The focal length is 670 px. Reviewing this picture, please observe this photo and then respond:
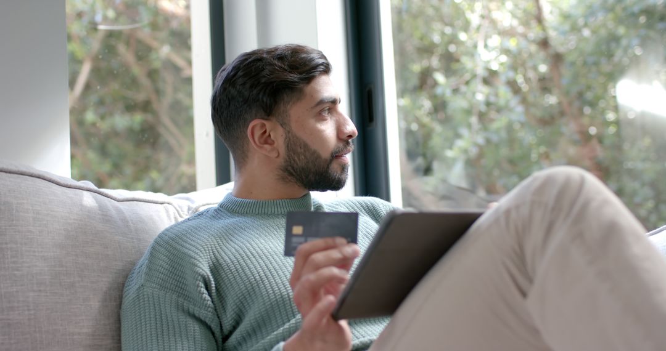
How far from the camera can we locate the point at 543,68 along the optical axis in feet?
8.18

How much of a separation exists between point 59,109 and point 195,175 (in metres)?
0.91

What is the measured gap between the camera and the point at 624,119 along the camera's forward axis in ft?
6.95

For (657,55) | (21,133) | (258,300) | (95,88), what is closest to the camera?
(258,300)

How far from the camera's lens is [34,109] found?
64.4 inches

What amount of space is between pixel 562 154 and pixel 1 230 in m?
1.90

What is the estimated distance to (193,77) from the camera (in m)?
2.57

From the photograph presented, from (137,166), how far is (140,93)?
0.90ft

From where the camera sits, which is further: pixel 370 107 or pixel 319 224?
pixel 370 107

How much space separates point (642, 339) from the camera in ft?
2.48

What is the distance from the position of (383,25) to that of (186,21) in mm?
757

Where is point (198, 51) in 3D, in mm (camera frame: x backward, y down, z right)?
(-2570, -477, -514)

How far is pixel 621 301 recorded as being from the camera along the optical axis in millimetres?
781

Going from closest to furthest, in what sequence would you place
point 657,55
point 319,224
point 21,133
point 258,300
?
point 319,224 → point 258,300 → point 21,133 → point 657,55

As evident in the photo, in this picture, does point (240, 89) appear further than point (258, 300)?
Yes

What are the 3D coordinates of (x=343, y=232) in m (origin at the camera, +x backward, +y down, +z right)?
(-1.01, 0.09, 0.02)

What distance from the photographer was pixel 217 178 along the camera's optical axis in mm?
2512

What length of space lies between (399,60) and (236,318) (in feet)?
5.16

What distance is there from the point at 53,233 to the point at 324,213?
0.57 m

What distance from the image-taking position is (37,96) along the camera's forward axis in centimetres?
165

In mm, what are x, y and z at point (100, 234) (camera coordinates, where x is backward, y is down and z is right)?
(-1327, 117, -460)

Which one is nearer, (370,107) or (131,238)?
(131,238)

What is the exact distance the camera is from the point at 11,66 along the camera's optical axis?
1609 millimetres
